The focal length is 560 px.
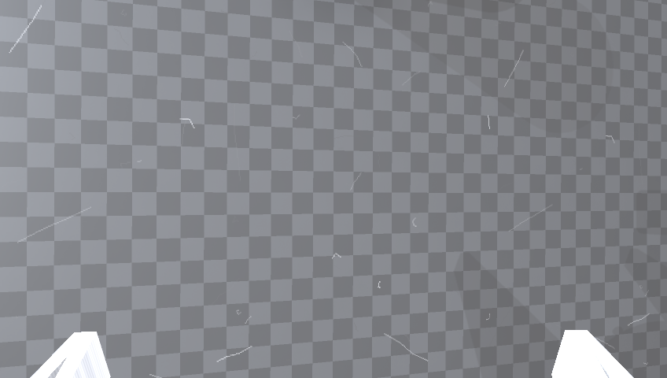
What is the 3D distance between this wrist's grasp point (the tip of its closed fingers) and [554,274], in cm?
29.4

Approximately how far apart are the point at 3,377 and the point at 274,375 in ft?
0.43

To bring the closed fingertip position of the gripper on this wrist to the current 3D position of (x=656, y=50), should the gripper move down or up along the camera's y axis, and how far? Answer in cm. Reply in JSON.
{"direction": "up", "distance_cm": 12.5}

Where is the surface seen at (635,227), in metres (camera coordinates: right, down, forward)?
(0.203, 0.026, 0.380)

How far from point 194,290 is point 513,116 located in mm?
216

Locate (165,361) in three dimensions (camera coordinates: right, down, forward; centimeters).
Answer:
(-8.6, 8.8, 28.8)

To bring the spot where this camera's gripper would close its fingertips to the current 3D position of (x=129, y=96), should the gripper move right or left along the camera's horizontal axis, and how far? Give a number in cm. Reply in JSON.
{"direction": "left", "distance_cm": 10.2}

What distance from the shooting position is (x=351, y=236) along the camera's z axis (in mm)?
318

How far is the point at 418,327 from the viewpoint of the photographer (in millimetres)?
331

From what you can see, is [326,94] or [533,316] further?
[533,316]

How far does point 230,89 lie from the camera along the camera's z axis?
297 millimetres

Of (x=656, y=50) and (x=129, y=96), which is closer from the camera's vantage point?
(x=129, y=96)

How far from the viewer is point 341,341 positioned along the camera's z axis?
31.7cm

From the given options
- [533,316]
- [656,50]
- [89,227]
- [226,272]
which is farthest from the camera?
[656,50]

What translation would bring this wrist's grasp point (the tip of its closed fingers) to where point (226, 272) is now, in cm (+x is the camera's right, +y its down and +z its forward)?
(-5.6, 1.4, 19.3)

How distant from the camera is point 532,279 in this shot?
0.35 meters

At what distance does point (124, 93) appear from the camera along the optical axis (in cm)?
28.2

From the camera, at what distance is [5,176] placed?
266 millimetres

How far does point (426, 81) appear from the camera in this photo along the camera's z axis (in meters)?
0.33

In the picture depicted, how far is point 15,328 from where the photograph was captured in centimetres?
26.7

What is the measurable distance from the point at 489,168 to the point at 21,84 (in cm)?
25.8

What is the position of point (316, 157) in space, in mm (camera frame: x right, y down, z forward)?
(-9, -17, 312)

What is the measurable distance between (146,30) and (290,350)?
18.4cm

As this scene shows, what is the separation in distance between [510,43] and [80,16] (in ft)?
0.80

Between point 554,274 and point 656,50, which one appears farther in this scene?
point 656,50

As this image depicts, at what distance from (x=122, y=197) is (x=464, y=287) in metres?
0.20

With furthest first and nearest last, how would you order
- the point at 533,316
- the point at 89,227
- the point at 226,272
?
the point at 533,316 → the point at 226,272 → the point at 89,227
